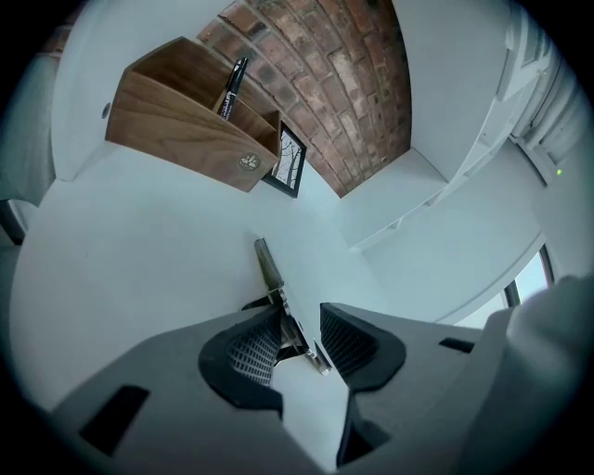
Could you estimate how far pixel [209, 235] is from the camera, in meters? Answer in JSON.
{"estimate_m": 0.117}
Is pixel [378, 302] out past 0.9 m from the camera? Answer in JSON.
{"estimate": false}
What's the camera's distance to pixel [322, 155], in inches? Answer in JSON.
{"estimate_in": 19.0}
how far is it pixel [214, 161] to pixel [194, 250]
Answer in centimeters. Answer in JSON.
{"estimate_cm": 10.7}
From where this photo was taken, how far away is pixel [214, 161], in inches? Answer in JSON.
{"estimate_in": 5.5}
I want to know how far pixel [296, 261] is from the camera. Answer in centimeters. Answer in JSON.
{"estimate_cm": 21.2}
